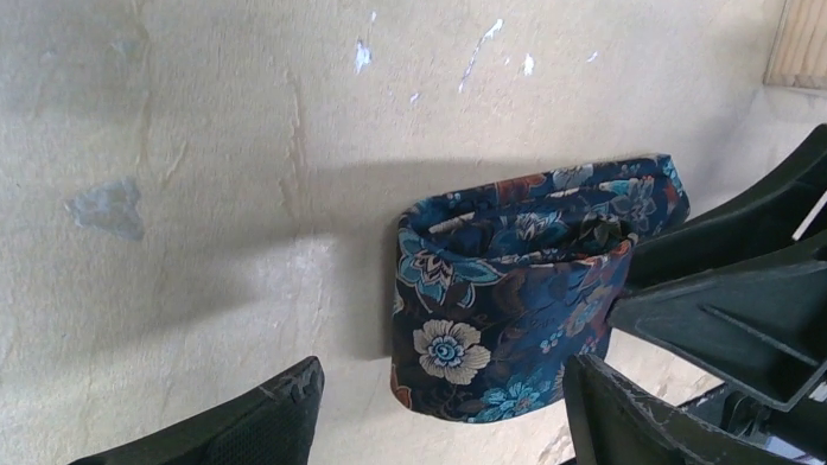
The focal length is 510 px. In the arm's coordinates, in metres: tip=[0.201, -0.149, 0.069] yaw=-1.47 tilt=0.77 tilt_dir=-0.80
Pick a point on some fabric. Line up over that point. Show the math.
Fabric: at (515, 246)
Where the gripper would land: (403, 328)
Gap right in the image ≈ 0.063 m
Gap up in the image ≈ 0.012 m
Image right, in the arm's axes = (cos(yaw), sin(yaw)) = (cos(-1.47), sin(-1.47)) = (0.101, -0.995)
Image up, in the arm's axes = (-sin(yaw), cos(yaw)) = (0.995, 0.101)
Move = gap right × image right + gap up × image up = 0.063 × (0.101, -0.995) + 0.012 × (0.995, 0.101) = (0.018, -0.061) m
New position = tip + move = (0.201, -0.149) + (0.018, -0.061) = (0.219, -0.210) m
Distance to move = √(0.018² + (-0.061)²) = 0.064 m
Lined up to begin with (within 0.02 m)? 0.064 ≥ 0.02, so no
